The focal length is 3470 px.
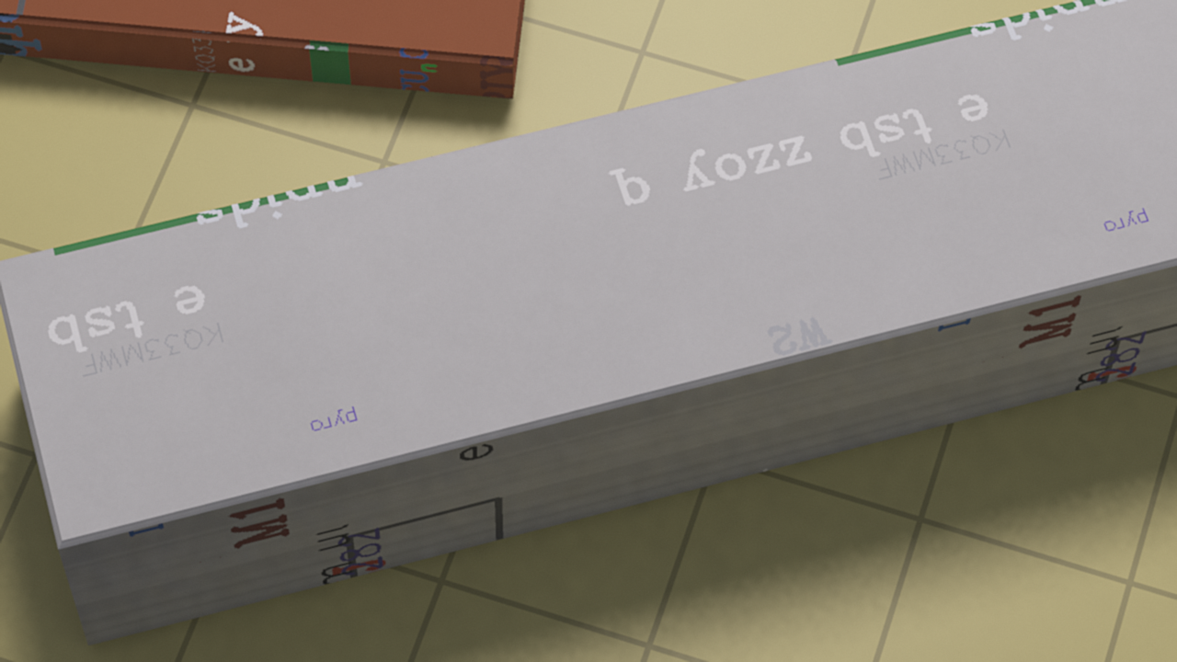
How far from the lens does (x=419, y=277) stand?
19.60 inches

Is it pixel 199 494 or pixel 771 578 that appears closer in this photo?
pixel 199 494

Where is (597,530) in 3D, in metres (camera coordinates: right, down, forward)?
(0.001, 0.030, 0.520)

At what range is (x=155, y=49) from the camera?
55.0 centimetres

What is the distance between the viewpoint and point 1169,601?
0.516 meters

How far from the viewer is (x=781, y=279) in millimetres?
498

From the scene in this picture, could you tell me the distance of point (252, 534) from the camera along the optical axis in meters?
0.492

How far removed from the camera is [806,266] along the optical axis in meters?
0.499

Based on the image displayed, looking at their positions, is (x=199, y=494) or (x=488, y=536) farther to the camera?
(x=488, y=536)

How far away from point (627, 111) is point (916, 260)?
4.8 centimetres

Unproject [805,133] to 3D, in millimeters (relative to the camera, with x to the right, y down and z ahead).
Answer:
(32, -29, 509)

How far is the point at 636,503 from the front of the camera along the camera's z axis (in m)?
0.521

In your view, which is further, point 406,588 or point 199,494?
point 406,588

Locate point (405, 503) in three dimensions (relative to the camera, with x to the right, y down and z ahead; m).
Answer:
(-0.026, 0.025, 0.498)

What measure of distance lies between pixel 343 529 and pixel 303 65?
87mm

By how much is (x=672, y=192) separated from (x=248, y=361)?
6.6 cm

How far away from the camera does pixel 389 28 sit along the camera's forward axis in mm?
546

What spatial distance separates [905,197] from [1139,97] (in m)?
0.039

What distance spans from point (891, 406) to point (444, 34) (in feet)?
0.307

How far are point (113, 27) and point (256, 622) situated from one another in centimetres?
10.0

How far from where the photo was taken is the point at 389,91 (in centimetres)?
55.5
